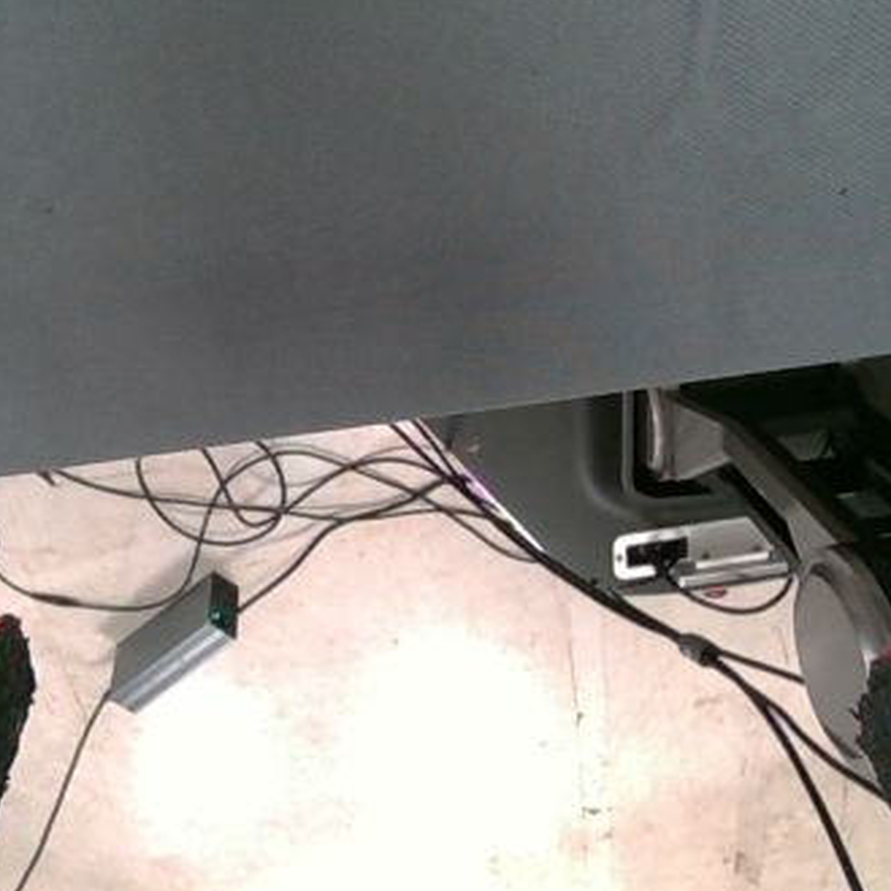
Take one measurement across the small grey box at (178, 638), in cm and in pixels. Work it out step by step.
Actual size ≈ 21.7 cm
Endpoints: (112, 688), (236, 596)
Apparent size = √((236 - 112)² + (688 - 596)²) = 154 px
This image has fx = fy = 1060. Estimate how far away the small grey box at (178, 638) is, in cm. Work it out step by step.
Depth = focal length · actual size / apparent size = 1060 · 21.7 / 154 = 149.4 cm
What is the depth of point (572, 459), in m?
0.965
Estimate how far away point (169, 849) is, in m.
1.867
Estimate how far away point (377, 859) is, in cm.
192.1
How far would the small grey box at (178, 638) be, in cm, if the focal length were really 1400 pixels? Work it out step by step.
Depth = focal length · actual size / apparent size = 1400 · 21.7 / 154 = 197.3 cm
